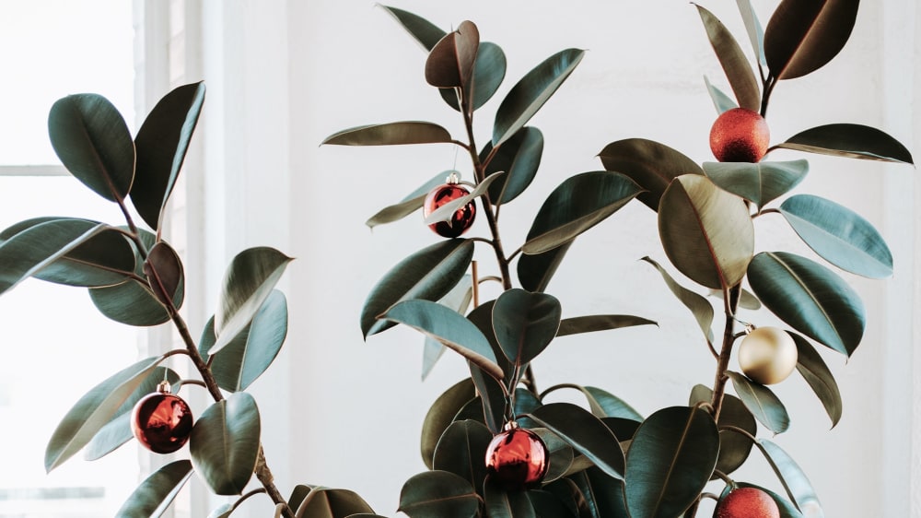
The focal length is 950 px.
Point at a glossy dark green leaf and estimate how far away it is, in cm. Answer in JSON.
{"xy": [164, 150], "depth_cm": 94.7}
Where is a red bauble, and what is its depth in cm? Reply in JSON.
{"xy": [161, 421], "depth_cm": 91.9}
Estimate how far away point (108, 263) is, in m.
0.978
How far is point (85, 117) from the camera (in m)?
0.936
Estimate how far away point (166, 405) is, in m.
0.928
